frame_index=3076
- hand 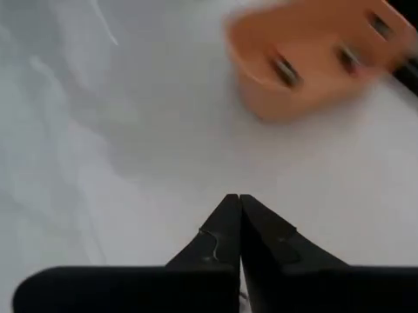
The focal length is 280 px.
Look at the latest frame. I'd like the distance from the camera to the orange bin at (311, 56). Approximately 30.3 cm
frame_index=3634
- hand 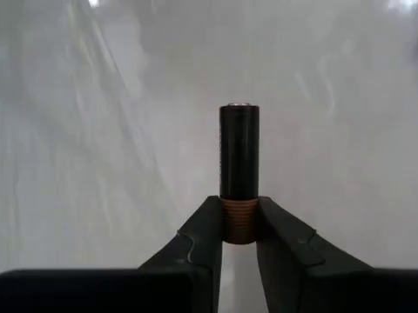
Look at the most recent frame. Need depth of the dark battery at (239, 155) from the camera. Approximately 9.4 cm
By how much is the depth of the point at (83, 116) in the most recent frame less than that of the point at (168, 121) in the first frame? 7.9 cm
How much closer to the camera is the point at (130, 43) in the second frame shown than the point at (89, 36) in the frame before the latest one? 12.5 cm
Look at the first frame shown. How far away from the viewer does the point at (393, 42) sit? Approximately 24.8 cm
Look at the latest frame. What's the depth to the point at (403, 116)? Approximately 13.0 cm
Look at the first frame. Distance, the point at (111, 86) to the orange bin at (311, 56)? Approximately 21.7 cm
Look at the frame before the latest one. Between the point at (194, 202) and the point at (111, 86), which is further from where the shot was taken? The point at (111, 86)
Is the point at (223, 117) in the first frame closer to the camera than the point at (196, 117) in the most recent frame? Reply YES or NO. NO
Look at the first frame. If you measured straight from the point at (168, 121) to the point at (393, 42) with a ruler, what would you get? Approximately 21.6 cm
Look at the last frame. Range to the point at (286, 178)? Approximately 13.4 cm
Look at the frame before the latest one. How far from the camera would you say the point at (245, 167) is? Approximately 24.8 cm
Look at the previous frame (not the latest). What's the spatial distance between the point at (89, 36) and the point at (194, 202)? Approximately 25.5 cm
